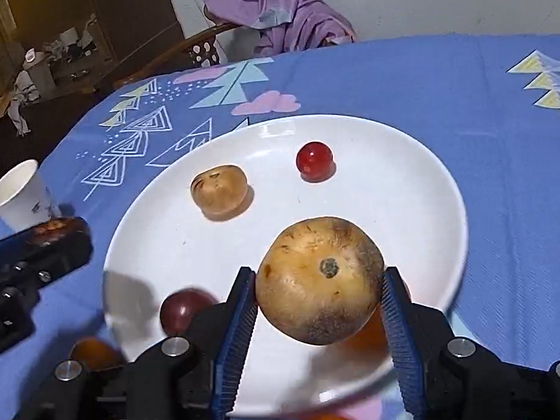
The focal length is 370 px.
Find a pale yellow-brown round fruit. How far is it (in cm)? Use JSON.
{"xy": [320, 282], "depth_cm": 11.0}
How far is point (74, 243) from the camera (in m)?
0.16
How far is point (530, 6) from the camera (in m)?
1.05
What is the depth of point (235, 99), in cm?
46.6
